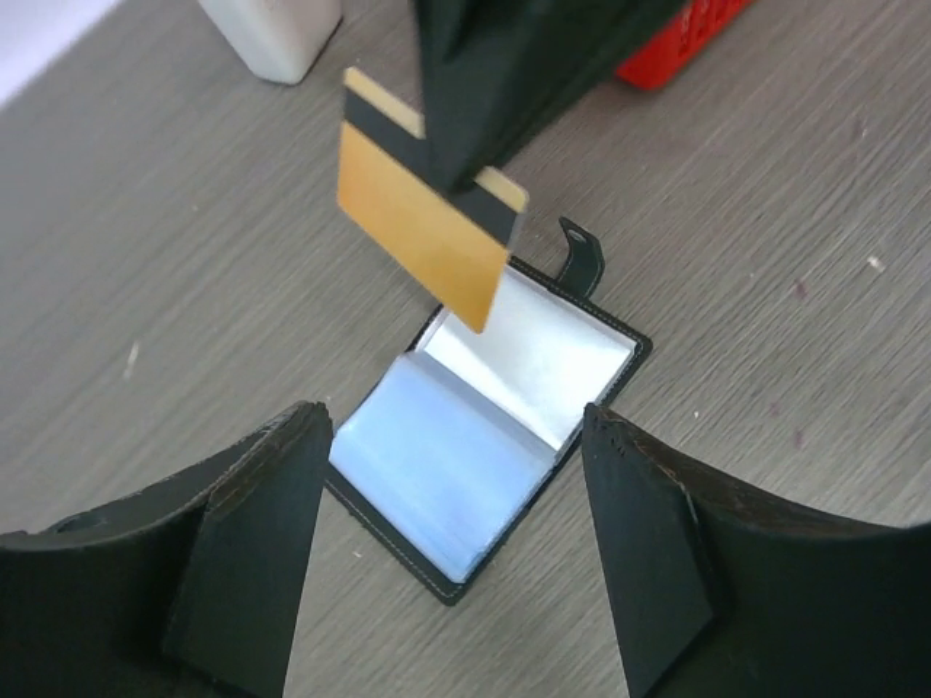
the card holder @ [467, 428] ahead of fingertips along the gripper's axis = 0.067 meters.
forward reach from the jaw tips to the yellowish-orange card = 0.059 meters.
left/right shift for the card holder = 0.004 meters right.
